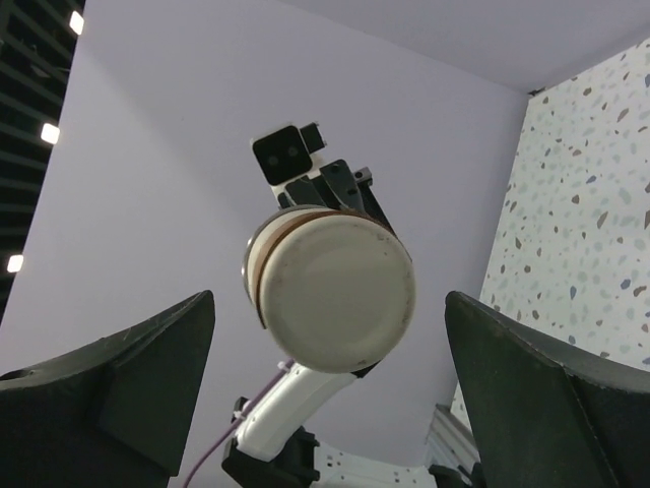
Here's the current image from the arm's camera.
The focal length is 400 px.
Question: Is it the point at (48, 240) or the point at (505, 449) that's closer to the camera? Answer in a sentence.
Answer: Between the point at (505, 449) and the point at (48, 240), the nearer to the camera turns out to be the point at (505, 449).

Question: What's the as-the-crow-flies distance from the point at (264, 75) to the point at (48, 240) in centimetres? Answer in a sentence.
Answer: A string stretched from the point at (264, 75) to the point at (48, 240) would measure 52.6 cm.

Question: How far is the point at (264, 75) from where the picture was taken in centimetres? Answer in a sentence.
Answer: The estimated depth of the point at (264, 75) from the camera is 80.1 cm.

Question: Which of the point at (528, 42) and the point at (359, 203) is at the front, depth-wise? Answer in a sentence.
Answer: Checking the point at (528, 42) against the point at (359, 203), the one with less depth is the point at (359, 203).

